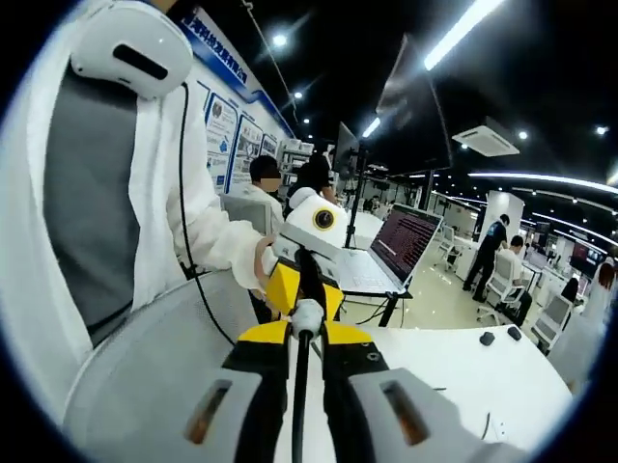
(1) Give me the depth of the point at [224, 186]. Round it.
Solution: 2.4 m
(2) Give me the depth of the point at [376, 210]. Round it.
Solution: 4.6 m
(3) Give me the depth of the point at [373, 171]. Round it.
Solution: 4.8 m
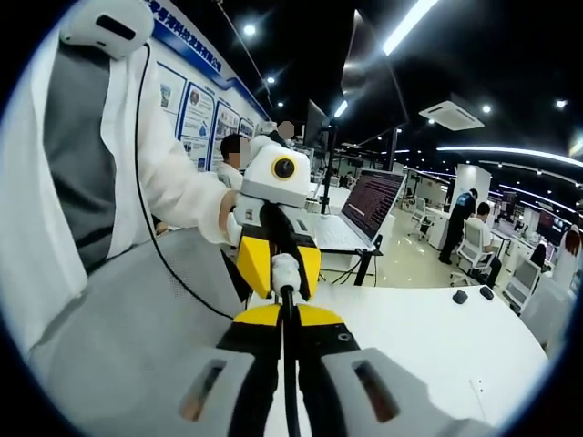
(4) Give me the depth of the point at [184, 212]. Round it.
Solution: 0.3 m
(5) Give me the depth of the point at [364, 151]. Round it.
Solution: 4.5 m
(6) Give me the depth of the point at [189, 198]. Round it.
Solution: 0.3 m
